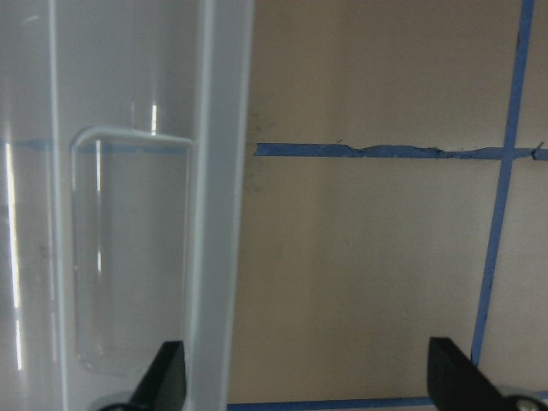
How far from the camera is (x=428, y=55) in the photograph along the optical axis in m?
0.310

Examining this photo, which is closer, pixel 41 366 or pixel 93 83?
pixel 93 83

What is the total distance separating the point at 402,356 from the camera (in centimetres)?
36.9

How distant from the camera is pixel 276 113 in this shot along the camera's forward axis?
311mm

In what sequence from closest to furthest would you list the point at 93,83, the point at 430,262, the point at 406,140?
1. the point at 93,83
2. the point at 406,140
3. the point at 430,262

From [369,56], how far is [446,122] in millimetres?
84

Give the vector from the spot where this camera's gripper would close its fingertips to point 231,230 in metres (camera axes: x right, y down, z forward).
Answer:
(-0.050, -0.037, 0.170)

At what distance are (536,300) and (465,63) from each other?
0.229 meters

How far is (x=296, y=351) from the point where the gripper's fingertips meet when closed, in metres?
0.213

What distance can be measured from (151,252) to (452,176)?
0.853 ft

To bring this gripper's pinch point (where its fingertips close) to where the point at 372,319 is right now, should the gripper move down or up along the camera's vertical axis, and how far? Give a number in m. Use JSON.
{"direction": "down", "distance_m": 0.046}

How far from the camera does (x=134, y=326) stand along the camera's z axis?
34.1cm

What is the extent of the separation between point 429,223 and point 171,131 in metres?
0.228

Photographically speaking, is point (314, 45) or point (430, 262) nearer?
point (314, 45)

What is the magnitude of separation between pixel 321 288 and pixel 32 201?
246mm

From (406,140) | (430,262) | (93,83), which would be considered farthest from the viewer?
(430,262)

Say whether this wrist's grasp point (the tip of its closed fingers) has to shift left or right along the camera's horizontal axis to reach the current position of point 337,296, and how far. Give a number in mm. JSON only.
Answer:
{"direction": "right", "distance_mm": 41}

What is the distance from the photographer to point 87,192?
0.313 metres

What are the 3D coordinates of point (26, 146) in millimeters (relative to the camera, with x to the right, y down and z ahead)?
(-194, -43, 302)

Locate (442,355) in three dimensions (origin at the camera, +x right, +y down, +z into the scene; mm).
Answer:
(55, 52, 133)

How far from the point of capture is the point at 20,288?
32.6 cm

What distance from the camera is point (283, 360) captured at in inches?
14.18

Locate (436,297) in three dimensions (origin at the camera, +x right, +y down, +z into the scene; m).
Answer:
(0.142, 0.086, 0.358)

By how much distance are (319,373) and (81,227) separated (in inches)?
9.65

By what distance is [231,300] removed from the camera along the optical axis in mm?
343

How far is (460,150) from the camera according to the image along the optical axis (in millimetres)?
329
